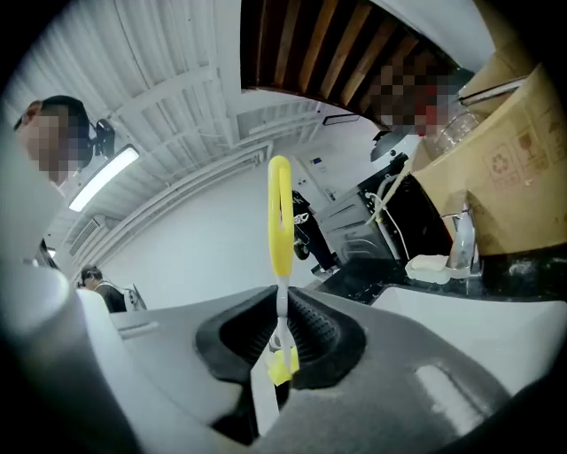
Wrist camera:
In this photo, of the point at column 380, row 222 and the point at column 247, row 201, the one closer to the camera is the point at column 380, row 222.
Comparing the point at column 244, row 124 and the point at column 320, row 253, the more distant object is the point at column 244, row 124.
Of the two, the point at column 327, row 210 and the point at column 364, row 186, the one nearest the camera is the point at column 364, row 186.
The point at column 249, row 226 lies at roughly 212.2 centimeters from the camera.
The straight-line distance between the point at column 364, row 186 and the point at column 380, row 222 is 17.2 centimeters.
